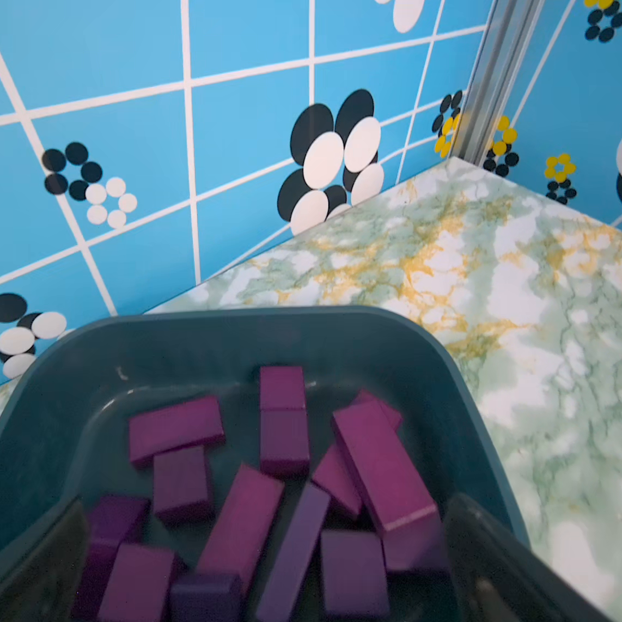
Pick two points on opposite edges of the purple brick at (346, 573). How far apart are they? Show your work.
Actual size ≈ 2.9 cm
Opposite edges: (321, 574), (385, 572)
Size in the image = √((385 - 321)² + (574 - 572)²) = 64 px
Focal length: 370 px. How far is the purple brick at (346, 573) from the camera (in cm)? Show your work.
Depth = focal length · actual size / size in the image = 370 · 2.9 / 64 = 16.8 cm
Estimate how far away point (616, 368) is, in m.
0.272
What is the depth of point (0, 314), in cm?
26.9
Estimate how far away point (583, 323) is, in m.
0.302
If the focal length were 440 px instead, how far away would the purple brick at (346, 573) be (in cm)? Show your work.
Depth = focal length · actual size / size in the image = 440 · 2.9 / 64 = 19.9 cm
